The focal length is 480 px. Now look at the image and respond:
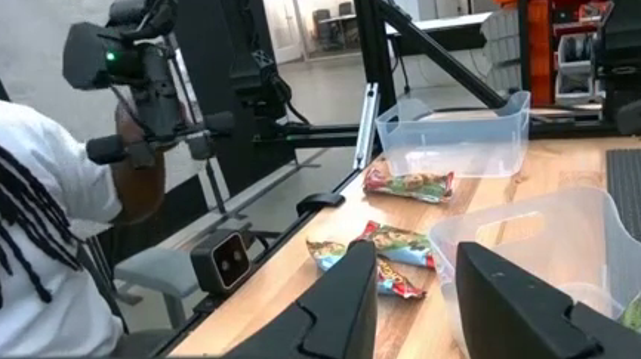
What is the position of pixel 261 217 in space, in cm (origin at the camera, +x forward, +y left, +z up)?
(288.2, 34.2, -22.8)

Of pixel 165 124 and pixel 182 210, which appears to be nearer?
pixel 165 124

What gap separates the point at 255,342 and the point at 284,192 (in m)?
3.17

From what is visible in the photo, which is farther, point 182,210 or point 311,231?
point 182,210

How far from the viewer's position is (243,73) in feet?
2.79

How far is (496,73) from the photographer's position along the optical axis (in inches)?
101.44

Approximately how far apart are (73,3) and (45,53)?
0.954 ft

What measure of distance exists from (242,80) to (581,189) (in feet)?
2.13

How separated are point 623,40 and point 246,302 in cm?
56.5

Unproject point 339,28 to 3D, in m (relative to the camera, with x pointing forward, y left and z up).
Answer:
(4.136, -0.175, 1.310)

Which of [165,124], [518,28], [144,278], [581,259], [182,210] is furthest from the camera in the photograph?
[182,210]

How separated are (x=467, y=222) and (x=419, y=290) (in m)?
0.09

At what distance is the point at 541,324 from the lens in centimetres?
6.4

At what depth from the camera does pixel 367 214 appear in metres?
0.57

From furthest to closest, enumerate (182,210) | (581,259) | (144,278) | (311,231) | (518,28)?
(182,210), (518,28), (144,278), (311,231), (581,259)

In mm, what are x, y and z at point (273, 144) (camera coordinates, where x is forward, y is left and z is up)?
(931, 88, 68)

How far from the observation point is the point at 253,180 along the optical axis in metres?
3.28

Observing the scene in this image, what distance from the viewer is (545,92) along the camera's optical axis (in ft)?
7.54

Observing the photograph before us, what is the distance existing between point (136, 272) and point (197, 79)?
2.15 metres

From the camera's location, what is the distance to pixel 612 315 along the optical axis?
32.1 centimetres

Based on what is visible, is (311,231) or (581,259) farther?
(311,231)

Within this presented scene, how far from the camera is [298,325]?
0.07 meters

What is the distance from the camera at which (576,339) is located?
0.06m
